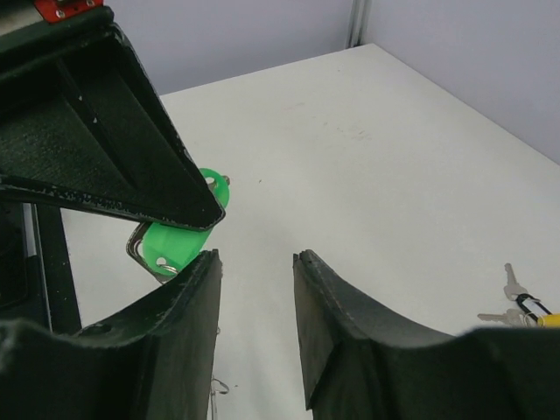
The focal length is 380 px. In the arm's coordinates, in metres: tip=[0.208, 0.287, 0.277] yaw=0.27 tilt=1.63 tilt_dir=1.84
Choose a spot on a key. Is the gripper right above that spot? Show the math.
Key: at (514, 314)
Going straight down, the gripper lands: below the image
Gap right in the image: about 0.275 m
Gap up in the image: about 0.112 m
Image right, in the arm's axes = (cos(yaw), sin(yaw)) = (cos(0.27), sin(0.27)) = (0.964, 0.267)
Image up, in the arm's axes = (-sin(yaw), cos(yaw)) = (-0.267, 0.964)
Move = gap right * image right + gap up * image up = 0.275 * (0.964, 0.267) + 0.112 * (-0.267, 0.964) = (0.235, 0.181) m
Target = tip + move = (0.208, 0.287) + (0.235, 0.181) = (0.443, 0.468) m
Distance to move = sqrt(0.235^2 + 0.181^2) = 0.297 m
Lined up (within 0.02 m)? 0.297 >= 0.02, so no
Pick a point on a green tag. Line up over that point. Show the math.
Green tag: at (171, 244)
Going straight down, the gripper lands: below the image
Gap right in the image: about -0.035 m
Gap up in the image: about 0.008 m
Image right, in the arm's axes = (cos(yaw), sin(yaw)) = (cos(0.27), sin(0.27)) = (0.964, 0.267)
Image up, in the arm's axes = (-sin(yaw), cos(yaw)) = (-0.267, 0.964)
Move = gap right * image right + gap up * image up = -0.035 * (0.964, 0.267) + 0.008 * (-0.267, 0.964) = (-0.036, -0.002) m
Target = tip + move = (0.208, 0.287) + (-0.036, -0.002) = (0.172, 0.285) m
Distance to move = sqrt((-0.036)^2 + (-0.002)^2) = 0.036 m
Lined up before the move (within 0.02 m)? 0.036 >= 0.02, so no
